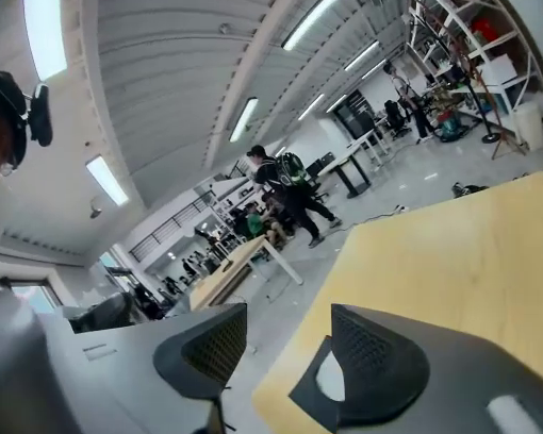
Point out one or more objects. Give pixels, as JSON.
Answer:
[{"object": "tissue box", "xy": [305, 394]}]

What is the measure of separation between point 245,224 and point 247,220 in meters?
0.155

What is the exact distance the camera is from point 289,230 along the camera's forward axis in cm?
382.5

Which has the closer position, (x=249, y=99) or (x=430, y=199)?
(x=430, y=199)

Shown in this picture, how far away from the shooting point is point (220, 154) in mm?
4082

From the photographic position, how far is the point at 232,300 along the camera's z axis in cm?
289.1

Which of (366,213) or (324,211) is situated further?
(324,211)

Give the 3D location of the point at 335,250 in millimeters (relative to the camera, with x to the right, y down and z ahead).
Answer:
(786, 410, 1856)

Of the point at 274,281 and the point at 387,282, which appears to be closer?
the point at 387,282

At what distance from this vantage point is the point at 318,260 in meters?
1.969

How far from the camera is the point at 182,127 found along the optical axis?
90.87 inches

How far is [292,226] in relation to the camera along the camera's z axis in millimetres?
3877

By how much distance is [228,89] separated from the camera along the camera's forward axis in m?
2.269

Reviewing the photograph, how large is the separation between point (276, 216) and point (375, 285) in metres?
3.434

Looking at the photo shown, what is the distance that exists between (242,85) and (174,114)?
110.1 centimetres

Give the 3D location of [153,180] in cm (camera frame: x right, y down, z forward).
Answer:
(-235.7, -74.9, 286.9)

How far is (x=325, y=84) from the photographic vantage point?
403.8cm

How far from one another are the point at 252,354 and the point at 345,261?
5.078 feet
